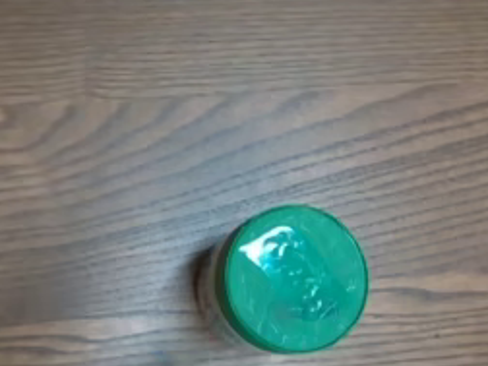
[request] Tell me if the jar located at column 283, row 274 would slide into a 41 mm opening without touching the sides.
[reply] no
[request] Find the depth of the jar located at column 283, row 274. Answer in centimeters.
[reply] around 27.1 cm
